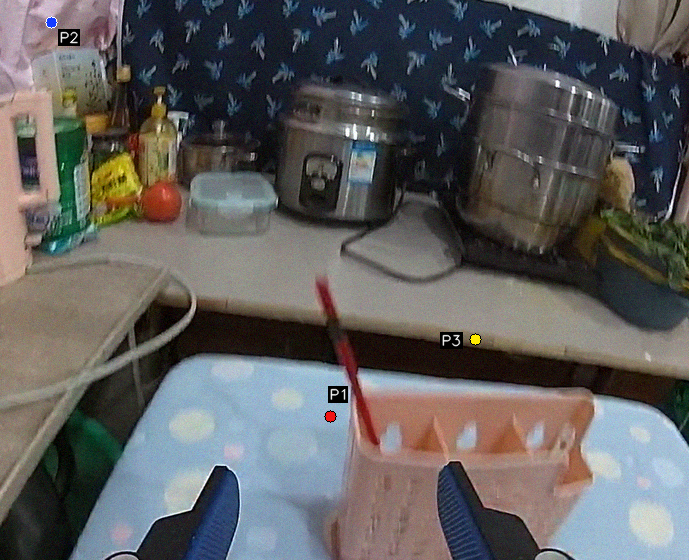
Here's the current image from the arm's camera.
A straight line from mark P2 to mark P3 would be 101.0 centimetres long.
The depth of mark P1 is 48.0 centimetres.
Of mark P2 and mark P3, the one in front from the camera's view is mark P3.
